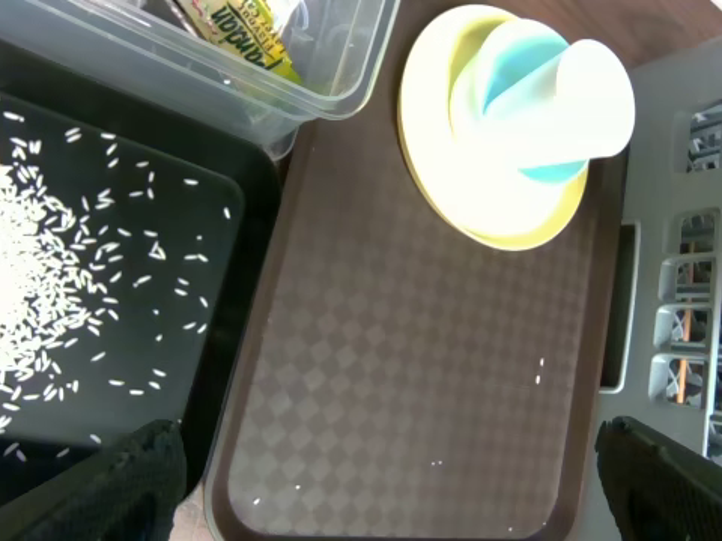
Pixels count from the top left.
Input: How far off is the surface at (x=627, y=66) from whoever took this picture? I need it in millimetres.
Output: 472 mm.
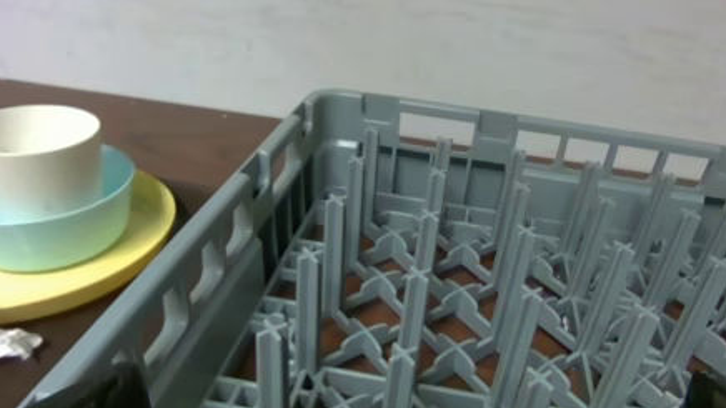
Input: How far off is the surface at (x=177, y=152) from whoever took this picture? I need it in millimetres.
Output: 549 mm.
